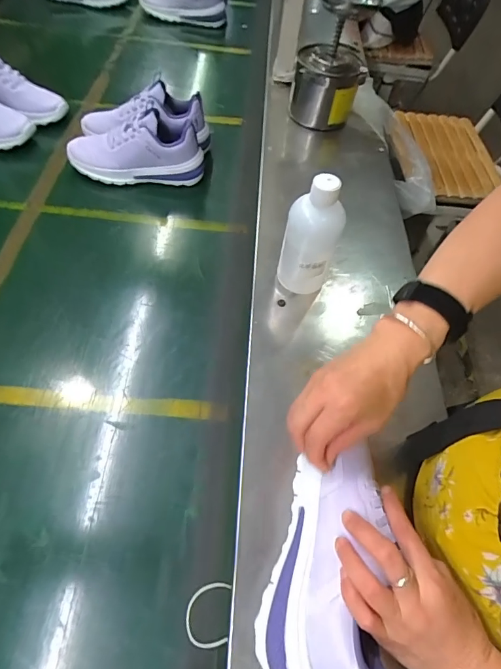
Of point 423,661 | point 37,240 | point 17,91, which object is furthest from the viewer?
point 17,91

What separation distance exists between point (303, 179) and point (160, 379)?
0.55m

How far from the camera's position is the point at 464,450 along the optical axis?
0.35 m

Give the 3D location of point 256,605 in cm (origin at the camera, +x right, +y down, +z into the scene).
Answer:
(0.6, 26.8, 39.0)

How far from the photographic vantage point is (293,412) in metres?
0.35

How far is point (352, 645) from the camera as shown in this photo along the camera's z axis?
29.5 cm

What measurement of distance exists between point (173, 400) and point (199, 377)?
0.160 ft

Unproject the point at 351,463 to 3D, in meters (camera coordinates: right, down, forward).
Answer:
(0.097, 0.123, 0.378)

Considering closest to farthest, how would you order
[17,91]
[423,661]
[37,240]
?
1. [423,661]
2. [37,240]
3. [17,91]

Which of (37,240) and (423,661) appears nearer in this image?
(423,661)

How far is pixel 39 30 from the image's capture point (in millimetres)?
1192

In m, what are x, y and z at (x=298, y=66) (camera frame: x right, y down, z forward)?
(0.098, -0.546, 0.805)

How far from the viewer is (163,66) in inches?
46.05

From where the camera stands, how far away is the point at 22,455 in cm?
47.8

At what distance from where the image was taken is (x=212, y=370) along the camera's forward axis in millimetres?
555

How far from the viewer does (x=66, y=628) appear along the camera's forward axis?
0.39 metres

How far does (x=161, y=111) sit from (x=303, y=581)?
770mm

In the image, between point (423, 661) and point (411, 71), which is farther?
point (411, 71)

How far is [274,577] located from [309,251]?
0.38m

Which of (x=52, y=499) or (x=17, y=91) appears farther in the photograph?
(x=17, y=91)

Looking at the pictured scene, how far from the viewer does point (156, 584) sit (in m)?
0.41

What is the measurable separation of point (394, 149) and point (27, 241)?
896 mm

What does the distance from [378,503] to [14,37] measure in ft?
5.35
